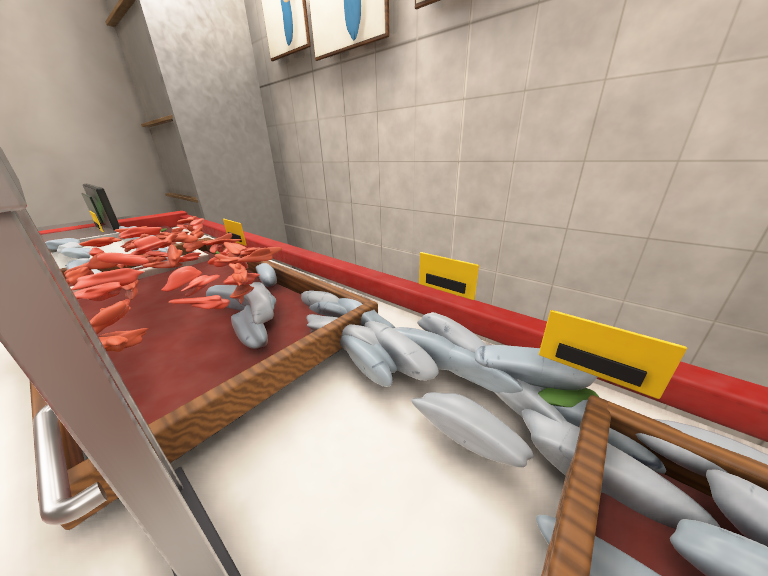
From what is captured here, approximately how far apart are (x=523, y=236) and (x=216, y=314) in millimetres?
1466

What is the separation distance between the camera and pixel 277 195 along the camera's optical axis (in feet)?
8.359

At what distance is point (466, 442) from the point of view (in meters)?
0.361

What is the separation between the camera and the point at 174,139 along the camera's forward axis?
2126mm

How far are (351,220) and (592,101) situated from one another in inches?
64.36

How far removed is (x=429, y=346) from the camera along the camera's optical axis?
0.502 metres

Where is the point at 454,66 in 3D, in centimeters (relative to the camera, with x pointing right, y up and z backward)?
(36.1, 113.4, -144.5)

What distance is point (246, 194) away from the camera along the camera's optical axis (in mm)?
2340

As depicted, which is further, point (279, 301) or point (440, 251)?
point (440, 251)

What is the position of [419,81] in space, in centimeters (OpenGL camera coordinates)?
(19.9, 115.9, -158.3)

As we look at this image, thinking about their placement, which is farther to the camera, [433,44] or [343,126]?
[343,126]

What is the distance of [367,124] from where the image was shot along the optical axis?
1903mm

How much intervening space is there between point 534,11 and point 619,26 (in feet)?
1.099

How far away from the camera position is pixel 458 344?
495 mm

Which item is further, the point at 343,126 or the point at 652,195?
the point at 343,126

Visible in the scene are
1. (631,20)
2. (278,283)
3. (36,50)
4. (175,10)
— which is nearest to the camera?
(278,283)

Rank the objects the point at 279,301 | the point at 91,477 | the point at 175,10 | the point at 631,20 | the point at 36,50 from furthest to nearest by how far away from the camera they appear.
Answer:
1. the point at 36,50
2. the point at 175,10
3. the point at 631,20
4. the point at 279,301
5. the point at 91,477

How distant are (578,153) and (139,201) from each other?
128.11 inches

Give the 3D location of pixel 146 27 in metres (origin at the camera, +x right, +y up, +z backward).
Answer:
(-1.412, 1.549, -1.678)

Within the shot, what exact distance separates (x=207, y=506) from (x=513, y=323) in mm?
570

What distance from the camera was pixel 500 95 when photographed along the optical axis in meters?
1.362

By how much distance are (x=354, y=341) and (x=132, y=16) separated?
110.58 inches

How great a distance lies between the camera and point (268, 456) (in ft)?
1.310
